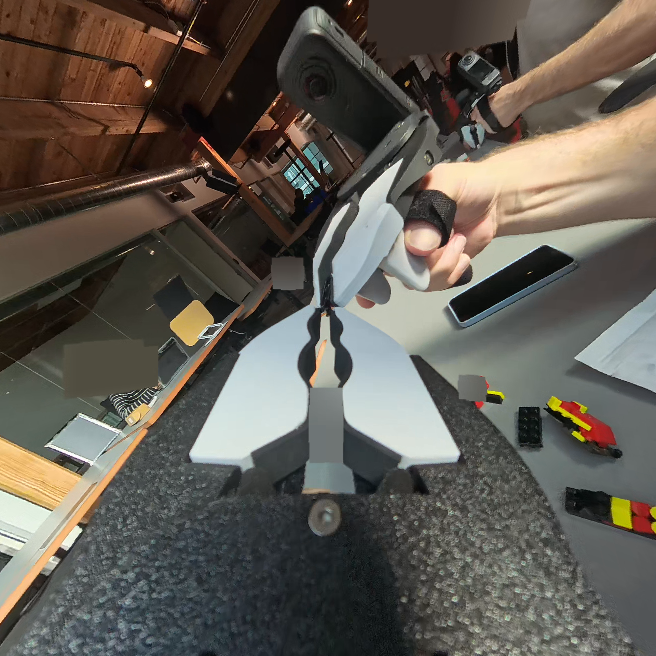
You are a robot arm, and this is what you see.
### Need depth of the surface at 299,2 from the camera. (Unit: feet) Reply in plain English.
Maybe 11.7ft.

### What's the depth to the surface at 87,483, in feet? Reply in plain English.
It's about 4.6ft away.

### So how far away from us is the surface at 51,243 in this picture, in feet? Reply in plain English.
It's roughly 11.6ft from the lens.

### Estimate the camera's range to the surface at 574,417. (Unit: feet) Reply in plain English.
Roughly 0.7ft from the viewpoint.

### Work out which of the surface at 55,542 and the surface at 429,415 is closer to the camera. Reply in plain English.
I'd say the surface at 429,415.

